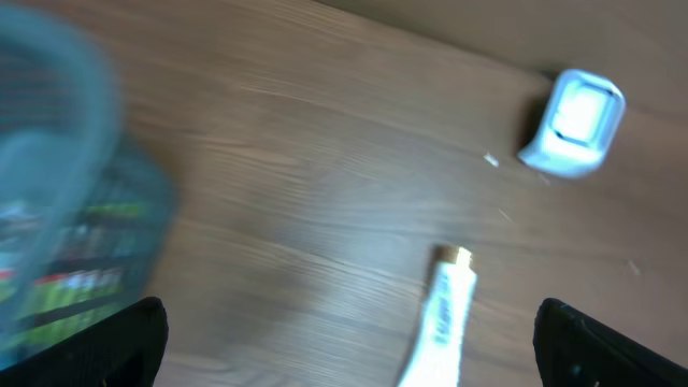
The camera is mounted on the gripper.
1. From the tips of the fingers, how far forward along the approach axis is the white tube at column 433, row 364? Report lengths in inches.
9.2 in
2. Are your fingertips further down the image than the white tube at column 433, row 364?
no
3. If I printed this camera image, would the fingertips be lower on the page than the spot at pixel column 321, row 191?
yes
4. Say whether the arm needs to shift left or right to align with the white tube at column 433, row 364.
right
